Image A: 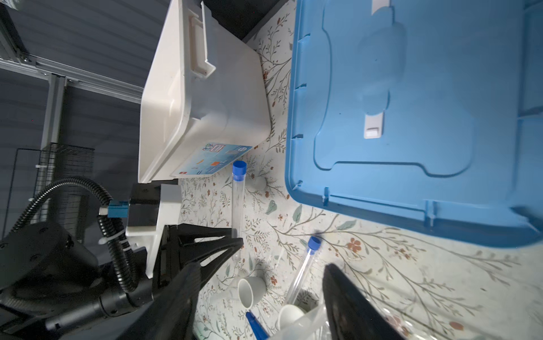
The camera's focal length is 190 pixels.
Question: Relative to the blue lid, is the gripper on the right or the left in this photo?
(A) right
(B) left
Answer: (B) left

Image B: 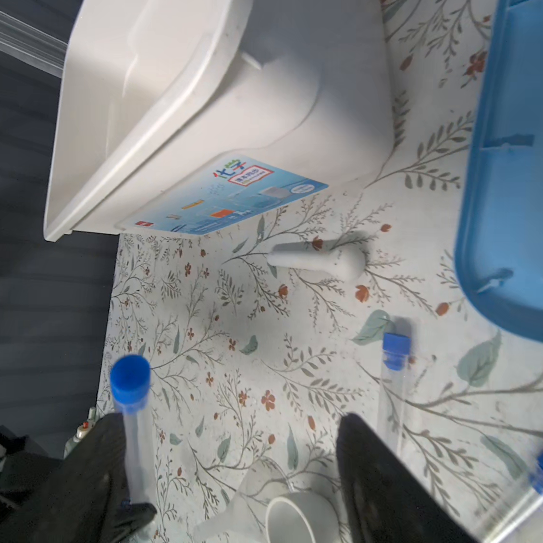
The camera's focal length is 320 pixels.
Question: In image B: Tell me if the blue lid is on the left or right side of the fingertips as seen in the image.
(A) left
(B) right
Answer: (A) left

